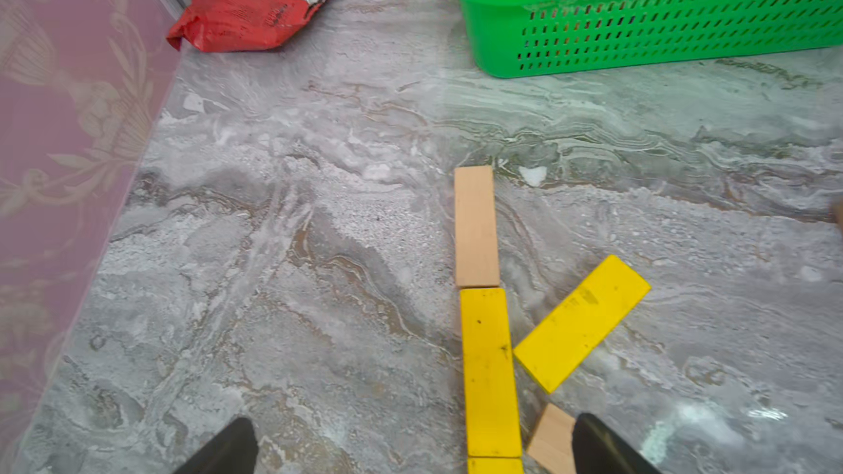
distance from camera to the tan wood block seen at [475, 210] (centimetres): 23.9
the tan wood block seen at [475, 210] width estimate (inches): 1.1
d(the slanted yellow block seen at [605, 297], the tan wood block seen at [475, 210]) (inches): 3.9
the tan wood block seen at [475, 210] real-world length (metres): 0.089
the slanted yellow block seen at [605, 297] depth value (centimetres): 20.3
